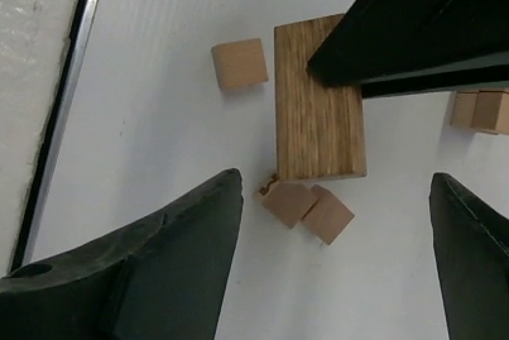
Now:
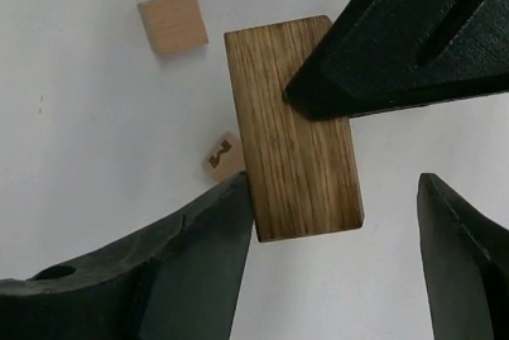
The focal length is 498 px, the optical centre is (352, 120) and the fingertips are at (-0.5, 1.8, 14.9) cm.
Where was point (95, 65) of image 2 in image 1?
[170, 97]
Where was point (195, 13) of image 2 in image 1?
[259, 55]
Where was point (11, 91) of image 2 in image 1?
[100, 114]
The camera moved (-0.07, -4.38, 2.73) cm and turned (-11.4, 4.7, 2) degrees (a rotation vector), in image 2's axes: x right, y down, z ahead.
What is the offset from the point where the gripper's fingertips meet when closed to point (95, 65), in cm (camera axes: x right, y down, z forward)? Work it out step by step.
Match in image 1: (170, 97)
Lens distortion: small
With the camera's turn undone = (170, 97) rotated by (11.4, -4.7, -2) degrees = (113, 0)
Disparity in y = 0 - 65 = -65 px
Pixels from centre = 0 - 120 = -120 px
Depth = (focal length · move down - pixels from centre · move ahead) / disparity = (498 · (-4.38) - (-120) · 2.73) / (-65) = (-2181.24 - (-327.6)) / (-65) = -1853.64 / (-65) = 28.5 cm
Right of the camera ≈ -14.9 cm
Down from the camera ≈ -3.2 cm
Offset = (right, down, depth) - fingertips = (-14.9, -3.2, 28.5) - (-0.5, 1.8, 14.9) = (-14.4, -5.0, 13.6) cm
Is that point where the fingertips would close? no
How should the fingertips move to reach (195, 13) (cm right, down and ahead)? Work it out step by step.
Match in image 1: (259, 55)
Lens distortion: small
With the camera's turn undone = (259, 55) rotated by (11.4, -4.7, -2) degrees = (206, -48)
Disparity in y = -48 - 13 = -61 px
Pixels from centre = -48 - 120 = -168 px
Depth = (focal length · move down - pixels from centre · move ahead) / disparity = (498 · (-4.38) - (-168) · 2.73) / (-61) = (-2181.24 - (-458.64)) / (-61) = -1722.6 / (-61) = 28.2 cm
Right of the camera = (x - centre x) · depth / focal length = (195 - 352) · 28.2 / 498 = -8.9 cm
Down from the camera = (y - centre y) · depth / focal length = (13 - 120) · 28.2 / 498 = -6.1 cm
Offset = (right, down, depth) - fingertips = (-8.9, -6.1, 28.2) - (-0.5, 1.8, 14.9) = (-8.4, -7.9, 13.3) cm
Is that point where the fingertips would close? no
